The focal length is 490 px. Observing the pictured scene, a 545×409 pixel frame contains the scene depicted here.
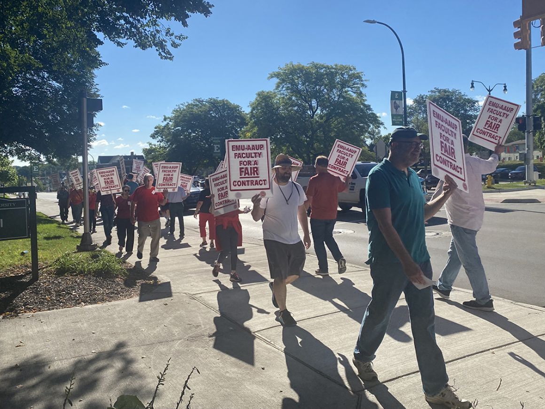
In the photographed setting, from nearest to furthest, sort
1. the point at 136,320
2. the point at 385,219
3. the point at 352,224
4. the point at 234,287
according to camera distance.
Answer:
the point at 385,219 → the point at 136,320 → the point at 234,287 → the point at 352,224

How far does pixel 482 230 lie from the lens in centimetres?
1190

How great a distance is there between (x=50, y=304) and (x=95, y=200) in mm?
12583

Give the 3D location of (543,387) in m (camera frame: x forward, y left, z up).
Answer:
(3.54, -1.95, -1.31)

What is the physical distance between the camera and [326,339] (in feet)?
15.4

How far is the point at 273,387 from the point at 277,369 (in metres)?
0.34

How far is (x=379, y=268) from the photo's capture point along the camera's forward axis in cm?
349

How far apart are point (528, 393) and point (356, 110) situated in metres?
49.8

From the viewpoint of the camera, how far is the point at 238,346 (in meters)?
4.52

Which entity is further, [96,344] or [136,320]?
[136,320]

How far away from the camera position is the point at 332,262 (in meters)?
9.00

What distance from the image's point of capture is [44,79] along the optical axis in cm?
2801

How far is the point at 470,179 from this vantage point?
17.9ft

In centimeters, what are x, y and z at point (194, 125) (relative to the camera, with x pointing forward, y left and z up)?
(7014, 1122, 1139)

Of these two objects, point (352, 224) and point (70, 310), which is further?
point (352, 224)

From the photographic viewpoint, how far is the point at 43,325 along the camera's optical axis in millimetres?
5226

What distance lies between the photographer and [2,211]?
6.71 meters

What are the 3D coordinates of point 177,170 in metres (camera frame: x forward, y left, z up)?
(12.71, 2.46, 0.90)

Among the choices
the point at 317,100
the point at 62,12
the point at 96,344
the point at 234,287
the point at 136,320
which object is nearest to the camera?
the point at 96,344

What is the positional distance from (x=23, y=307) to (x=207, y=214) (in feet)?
18.4

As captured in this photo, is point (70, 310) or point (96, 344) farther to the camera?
point (70, 310)

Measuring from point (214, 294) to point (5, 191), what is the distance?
10.1 ft

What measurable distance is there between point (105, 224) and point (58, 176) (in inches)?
727
